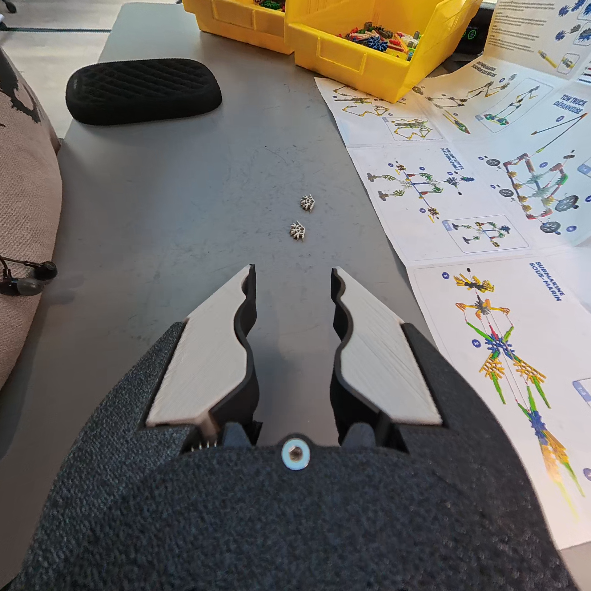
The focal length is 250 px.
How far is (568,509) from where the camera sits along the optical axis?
14.0cm

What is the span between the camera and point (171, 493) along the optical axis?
0.05 meters

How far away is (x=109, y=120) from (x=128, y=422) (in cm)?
38.1

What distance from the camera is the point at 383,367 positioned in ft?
0.25

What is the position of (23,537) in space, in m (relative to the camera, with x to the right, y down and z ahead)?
(-0.136, 0.120, 0.123)

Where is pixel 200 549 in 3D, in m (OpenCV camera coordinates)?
(-0.015, 0.041, 0.040)

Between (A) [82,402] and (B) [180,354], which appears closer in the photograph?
(B) [180,354]

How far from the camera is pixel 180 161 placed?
274 millimetres

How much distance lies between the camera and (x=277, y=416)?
157 mm

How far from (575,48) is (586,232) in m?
0.23

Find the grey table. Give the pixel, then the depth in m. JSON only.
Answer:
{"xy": [160, 207], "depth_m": 0.238}

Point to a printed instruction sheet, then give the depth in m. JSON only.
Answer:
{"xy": [479, 223], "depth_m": 0.254}

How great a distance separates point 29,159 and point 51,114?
2.02m

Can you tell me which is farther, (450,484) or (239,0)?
(239,0)

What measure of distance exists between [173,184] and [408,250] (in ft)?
0.80

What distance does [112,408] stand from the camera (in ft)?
0.21

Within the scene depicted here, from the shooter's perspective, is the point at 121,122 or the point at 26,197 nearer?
the point at 26,197

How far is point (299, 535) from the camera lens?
41 mm

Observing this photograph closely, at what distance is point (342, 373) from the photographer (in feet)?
0.24
